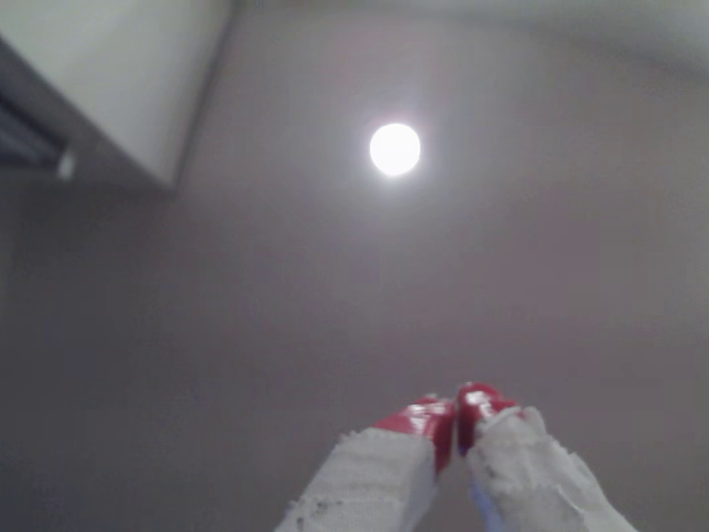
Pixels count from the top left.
> Compute the depth of the spot at pixel x=123, y=394 in camera coordinates. Answer in cm. Return JSON.
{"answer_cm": 66}
> Can you estimate how far the spot at pixel x=235, y=61 is from the spot at pixel x=57, y=407 in cm? Return JSON.
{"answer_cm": 48}
> Tell me the distance from the viewpoint to the spot at pixel x=57, y=407. Answer in cm. Return JSON.
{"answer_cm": 65}
> Say the depth of the spot at pixel x=67, y=451. Answer in cm. Return JSON.
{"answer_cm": 65}
> What's the camera's distance to the spot at pixel x=229, y=96 in cm? Return JSON.
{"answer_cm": 68}
> What depth does the camera see the spot at pixel x=235, y=61 at in cm? Return JSON.
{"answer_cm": 68}
> Find the depth of the spot at pixel x=406, y=293. Answer in cm. Return JSON.
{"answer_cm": 67}
> Checking: how far is the spot at pixel x=123, y=394 from the spot at pixel x=67, y=451 in cm? Return JSON.
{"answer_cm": 12}
